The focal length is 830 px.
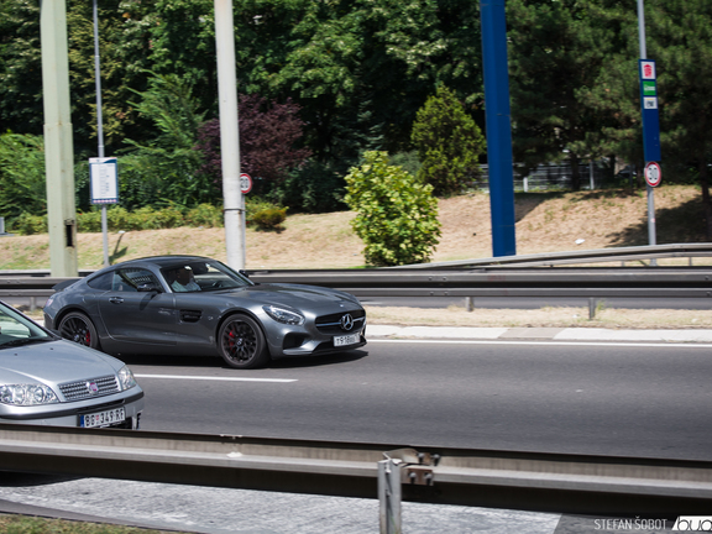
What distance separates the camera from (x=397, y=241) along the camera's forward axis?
24.4m

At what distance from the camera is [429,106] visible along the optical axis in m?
33.2

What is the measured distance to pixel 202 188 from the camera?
123 feet

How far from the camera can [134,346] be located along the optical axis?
34.4 feet

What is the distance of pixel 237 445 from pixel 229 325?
20.6ft

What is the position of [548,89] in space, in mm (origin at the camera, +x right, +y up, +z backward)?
(7396, 6827, -31865)

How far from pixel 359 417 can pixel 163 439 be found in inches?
152

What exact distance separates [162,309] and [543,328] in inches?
217

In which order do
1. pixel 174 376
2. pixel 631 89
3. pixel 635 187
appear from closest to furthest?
pixel 174 376 < pixel 631 89 < pixel 635 187

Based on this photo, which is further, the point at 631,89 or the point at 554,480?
the point at 631,89

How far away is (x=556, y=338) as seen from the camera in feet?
36.9

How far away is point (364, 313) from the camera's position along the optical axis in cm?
1038

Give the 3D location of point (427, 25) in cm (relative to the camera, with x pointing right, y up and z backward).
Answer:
(308, 1048, -3587)

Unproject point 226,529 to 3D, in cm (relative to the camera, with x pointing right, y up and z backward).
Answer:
(-72, -147, -461)

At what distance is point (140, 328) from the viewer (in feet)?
34.1

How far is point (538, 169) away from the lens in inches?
1402

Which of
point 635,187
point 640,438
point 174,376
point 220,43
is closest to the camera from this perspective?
point 640,438

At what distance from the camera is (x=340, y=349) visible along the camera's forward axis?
9.92 meters

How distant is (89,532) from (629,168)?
111ft

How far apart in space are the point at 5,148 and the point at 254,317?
37.2m

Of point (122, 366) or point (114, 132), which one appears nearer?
point (122, 366)

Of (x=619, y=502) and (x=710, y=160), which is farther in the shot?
(x=710, y=160)

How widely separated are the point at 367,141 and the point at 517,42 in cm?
953
